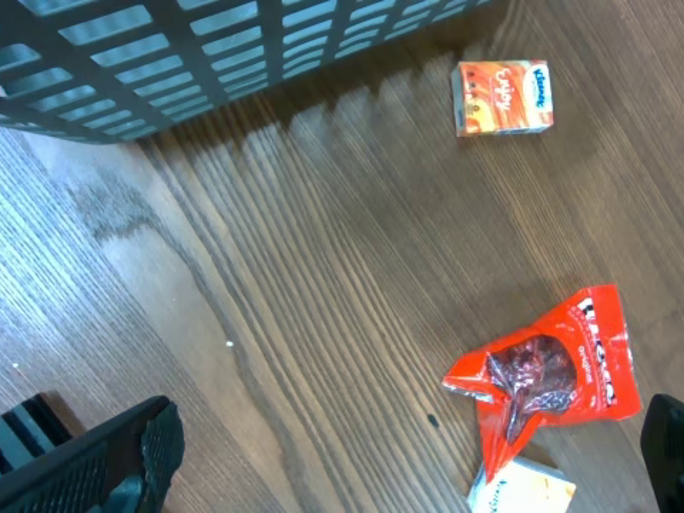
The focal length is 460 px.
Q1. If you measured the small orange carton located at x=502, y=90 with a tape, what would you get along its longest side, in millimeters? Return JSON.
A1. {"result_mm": 76}

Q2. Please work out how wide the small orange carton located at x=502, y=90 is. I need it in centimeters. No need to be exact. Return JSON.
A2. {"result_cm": 5}

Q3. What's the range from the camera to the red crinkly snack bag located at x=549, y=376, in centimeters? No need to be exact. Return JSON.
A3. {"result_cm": 34}

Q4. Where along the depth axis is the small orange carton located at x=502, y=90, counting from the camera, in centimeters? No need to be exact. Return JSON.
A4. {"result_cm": 35}

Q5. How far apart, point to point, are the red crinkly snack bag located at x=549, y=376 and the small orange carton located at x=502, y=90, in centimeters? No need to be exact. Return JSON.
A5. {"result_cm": 22}

